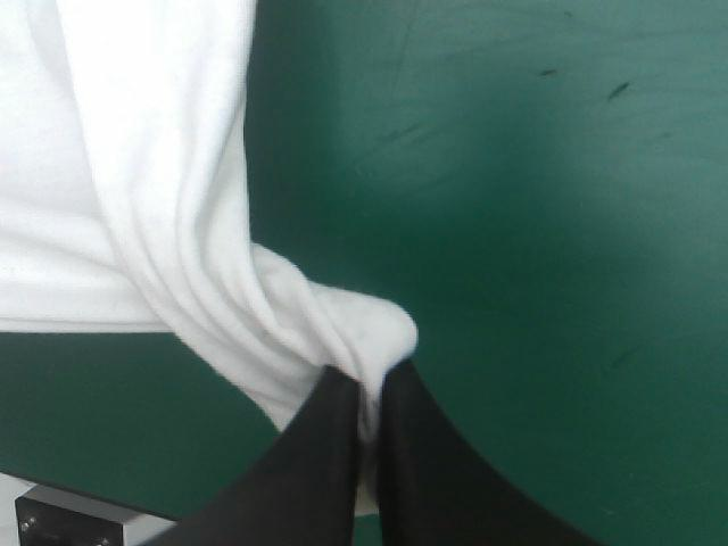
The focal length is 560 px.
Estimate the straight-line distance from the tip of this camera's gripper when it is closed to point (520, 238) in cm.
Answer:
6.9

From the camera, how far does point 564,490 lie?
0.182 m

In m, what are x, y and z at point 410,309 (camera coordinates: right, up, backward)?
(0.015, -0.020, -0.178)

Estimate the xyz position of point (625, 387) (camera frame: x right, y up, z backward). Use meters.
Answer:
(0.078, -0.042, -0.168)

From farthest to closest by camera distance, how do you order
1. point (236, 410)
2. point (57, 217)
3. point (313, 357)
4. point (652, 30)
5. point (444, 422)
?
point (236, 410), point (57, 217), point (652, 30), point (313, 357), point (444, 422)

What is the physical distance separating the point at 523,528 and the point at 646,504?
0.469ft

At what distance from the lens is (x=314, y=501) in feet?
0.224

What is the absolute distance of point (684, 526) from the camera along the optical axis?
0.176 m

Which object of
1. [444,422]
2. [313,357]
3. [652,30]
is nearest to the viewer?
[444,422]

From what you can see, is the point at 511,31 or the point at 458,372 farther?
the point at 458,372

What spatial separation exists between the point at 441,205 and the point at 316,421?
0.299ft

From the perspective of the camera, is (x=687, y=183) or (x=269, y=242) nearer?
(x=687, y=183)

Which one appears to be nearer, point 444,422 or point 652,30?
point 444,422

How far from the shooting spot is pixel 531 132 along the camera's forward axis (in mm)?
154

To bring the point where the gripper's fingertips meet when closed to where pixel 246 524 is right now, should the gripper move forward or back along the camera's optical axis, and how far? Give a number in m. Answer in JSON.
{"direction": "back", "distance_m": 0.060}

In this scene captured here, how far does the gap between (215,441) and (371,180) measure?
120 millimetres

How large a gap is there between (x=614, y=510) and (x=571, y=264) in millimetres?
83

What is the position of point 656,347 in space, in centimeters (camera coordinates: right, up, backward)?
(8.4, -2.9, -16.2)

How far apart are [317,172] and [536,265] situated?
71 mm

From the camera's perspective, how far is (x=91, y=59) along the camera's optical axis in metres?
0.140

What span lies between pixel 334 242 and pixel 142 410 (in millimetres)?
107

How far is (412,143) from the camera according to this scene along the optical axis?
16.2 cm

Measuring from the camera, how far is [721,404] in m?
0.163

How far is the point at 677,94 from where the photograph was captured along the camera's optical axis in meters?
0.144

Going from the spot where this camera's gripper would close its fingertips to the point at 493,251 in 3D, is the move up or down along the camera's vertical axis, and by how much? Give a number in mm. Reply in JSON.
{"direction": "up", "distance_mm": 31}

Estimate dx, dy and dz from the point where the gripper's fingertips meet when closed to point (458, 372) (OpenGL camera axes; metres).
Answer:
(0.029, -0.008, -0.057)

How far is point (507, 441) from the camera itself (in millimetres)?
182
